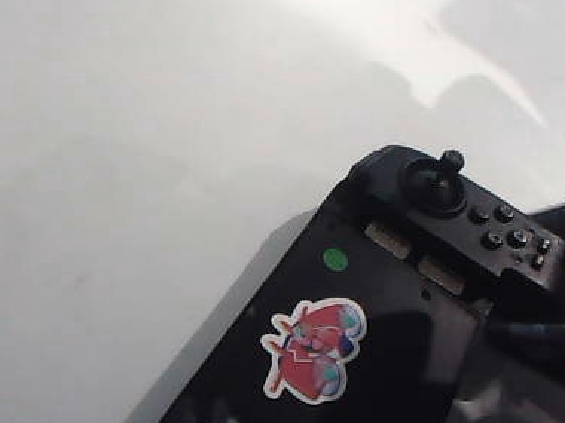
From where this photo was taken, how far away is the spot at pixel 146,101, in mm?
332 millimeters
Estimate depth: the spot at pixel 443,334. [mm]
272 millimeters
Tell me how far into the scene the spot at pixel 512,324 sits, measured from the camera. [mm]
289 millimeters
